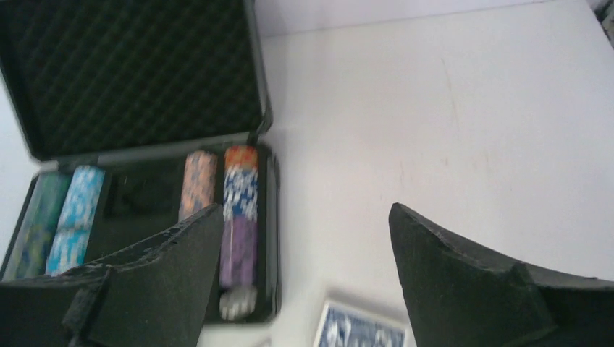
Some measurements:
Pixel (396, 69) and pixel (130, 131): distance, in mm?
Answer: distance from pixel (396, 69) to pixel (130, 131) is roughly 387 mm
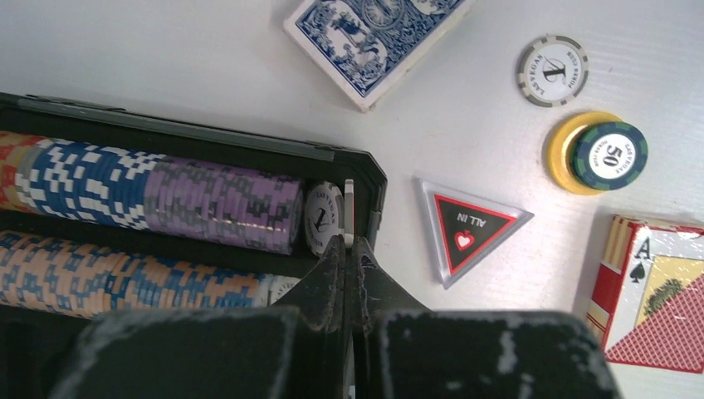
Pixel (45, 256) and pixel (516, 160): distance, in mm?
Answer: distance from pixel (45, 256) to pixel (516, 160) is roughly 262 mm
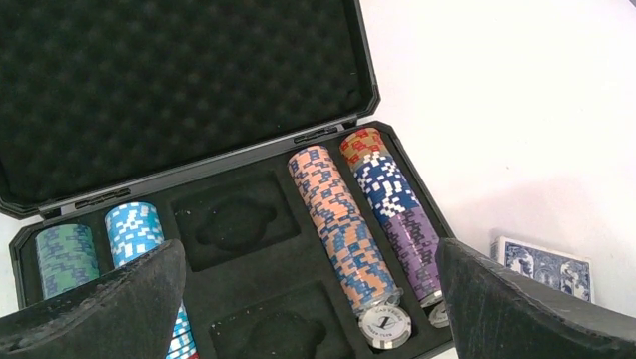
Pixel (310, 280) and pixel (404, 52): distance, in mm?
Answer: distance from pixel (310, 280) to pixel (404, 52) is roughly 336 mm
